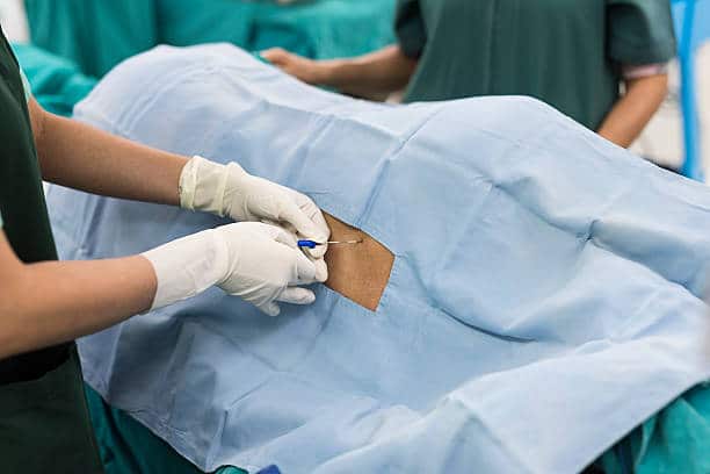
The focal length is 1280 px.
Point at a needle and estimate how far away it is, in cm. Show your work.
Location: (327, 243)
Edge pixels: (298, 244), (361, 242)
Size in pixels = sqrt((361 - 298)^2 + (244 - 242)^2) = 63 px
Real size: about 6.8 cm
Depth = focal length * real size / size in pixels = 1280 * 6.8 / 63 = 138.2 cm
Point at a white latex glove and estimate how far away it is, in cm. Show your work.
Location: (236, 266)
Edge pixels: (143, 255), (314, 268)
Size in pixels = sqrt((314 - 143)^2 + (268 - 255)^2) = 171 px
Real size: about 17.6 cm
Depth = focal length * real size / size in pixels = 1280 * 17.6 / 171 = 131.7 cm
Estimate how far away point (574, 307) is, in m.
1.24
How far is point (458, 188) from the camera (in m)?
1.34
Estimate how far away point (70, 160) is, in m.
1.42
